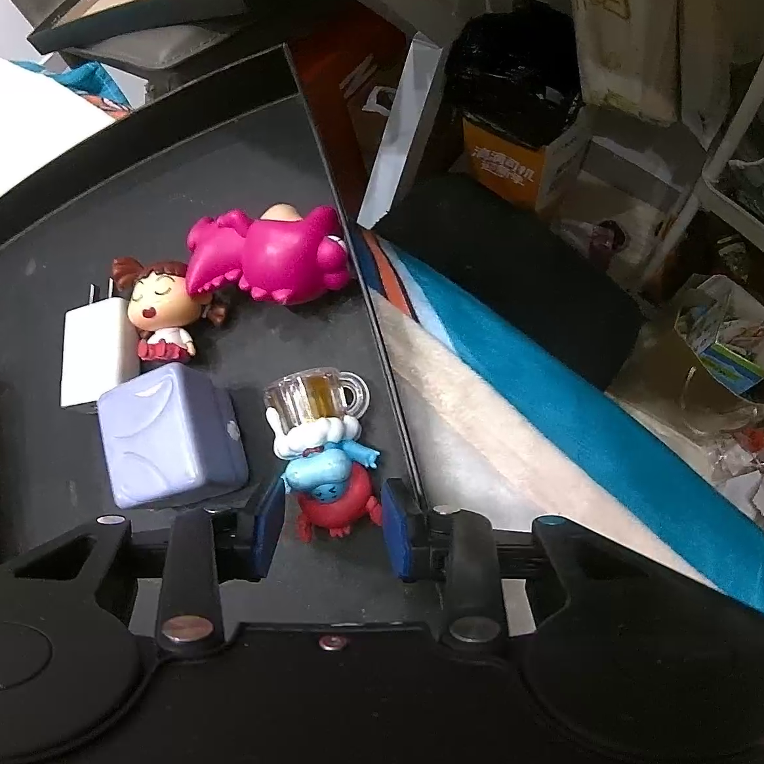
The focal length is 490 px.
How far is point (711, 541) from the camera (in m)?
0.137
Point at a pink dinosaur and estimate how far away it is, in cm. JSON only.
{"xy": [287, 258], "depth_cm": 17.0}
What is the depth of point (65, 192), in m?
0.247
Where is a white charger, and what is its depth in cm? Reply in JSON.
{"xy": [101, 338], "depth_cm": 20.0}
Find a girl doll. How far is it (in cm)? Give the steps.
Location: (160, 309)
Edge pixels: (158, 262), (191, 357)
Size in the image = sqrt((191 - 158)^2 + (357 - 262)^2) = 101 px
True size ≈ 4.1 cm
Depth = focal length * true size / size in the image = 490 * 4.1 / 101 = 19.9 cm
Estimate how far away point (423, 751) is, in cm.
3.7
